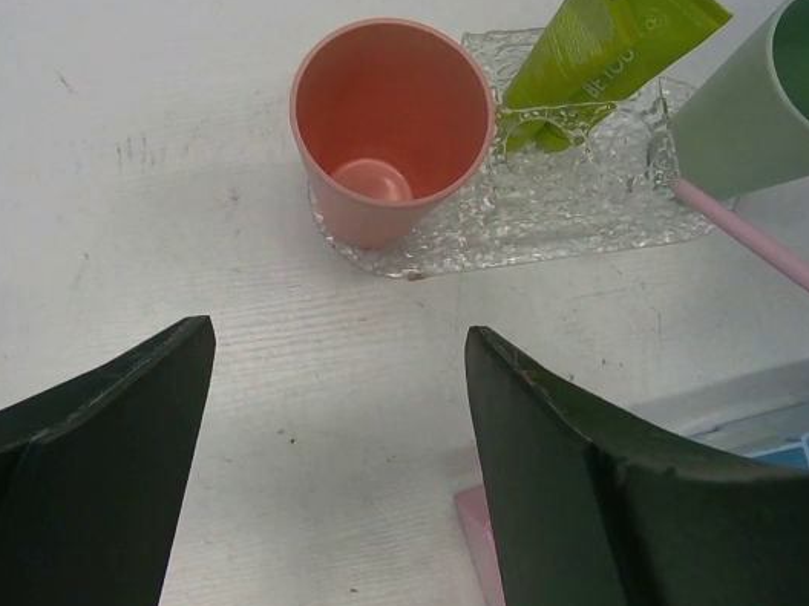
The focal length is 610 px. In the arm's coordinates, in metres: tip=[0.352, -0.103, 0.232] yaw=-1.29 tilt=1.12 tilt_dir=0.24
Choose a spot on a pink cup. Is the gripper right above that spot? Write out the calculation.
Pink cup: at (393, 107)
Going straight down, the gripper lands at: (322, 378)
Offset right in the image ≈ 0.033 m
Offset up in the image ≈ 0.141 m
Image right, in the arm's axes = (cos(yaw), sin(yaw)) = (cos(-1.29), sin(-1.29)) = (0.277, -0.961)
Image up, in the arm's axes = (-sin(yaw), cos(yaw)) = (0.961, 0.277)
Move = offset right · image right + offset up · image up = 0.033 · (0.277, -0.961) + 0.141 · (0.961, 0.277) = (0.145, 0.007) m
New position = tip + move = (0.352, -0.103) + (0.145, 0.007) = (0.497, -0.096) m
Distance to move = √(0.145² + 0.007²) = 0.145 m
Lined up (within 0.02 m)? 0.145 ≥ 0.02, so no
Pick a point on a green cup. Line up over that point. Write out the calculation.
Green cup: at (766, 123)
Going straight down, the gripper lands at: (322, 378)
Offset right in the image ≈ 0.207 m
Offset up in the image ≈ 0.116 m
Image right, in the arm's axes = (cos(yaw), sin(yaw)) = (cos(-1.29), sin(-1.29)) = (0.277, -0.961)
Image up, in the arm's axes = (-sin(yaw), cos(yaw)) = (0.961, 0.277)
Move = offset right · image right + offset up · image up = 0.207 · (0.277, -0.961) + 0.116 · (0.961, 0.277) = (0.169, -0.167) m
New position = tip + move = (0.352, -0.103) + (0.169, -0.167) = (0.521, -0.270) m
Distance to move = √(0.169² + (-0.167)²) = 0.238 m
Lined up to begin with (within 0.02 m)? 0.238 ≥ 0.02, so no
